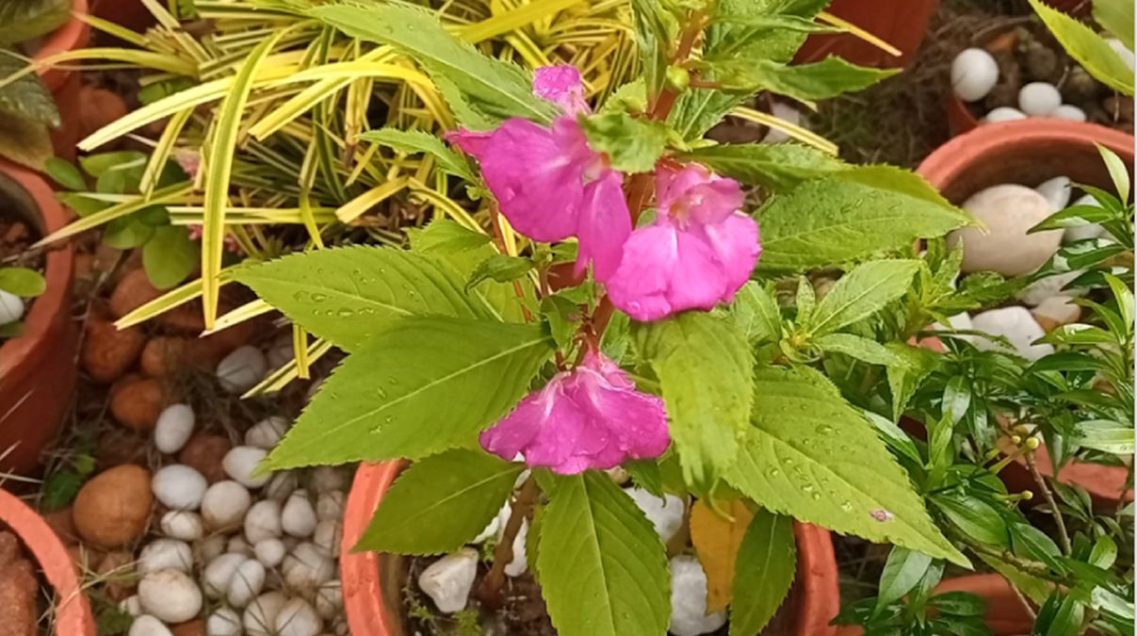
Measure the width of the green leaf at (415,391) from the image.
a: 5.9in
b: 1.8in
c: 10.6in
d: 3.3in
-> b: 1.8in
What's the range from the camera to the pink balsam flower at (554,175)?
a: 12.4in
b: 7.6in
c: 20.3in
d: 4.7in
-> c: 20.3in
Measured side to side, is the white pebble at (1006,231) larger than 3in?
a: Yes
b: No
-> b: No
The brown stone at (114,506) less wide than 1.1in?
a: No
b: Yes
-> a: No
In this picture, how far from the camera is the white pebble at (1006,231)?
a: 79.5in
b: 35.7in
c: 53.3in
-> b: 35.7in
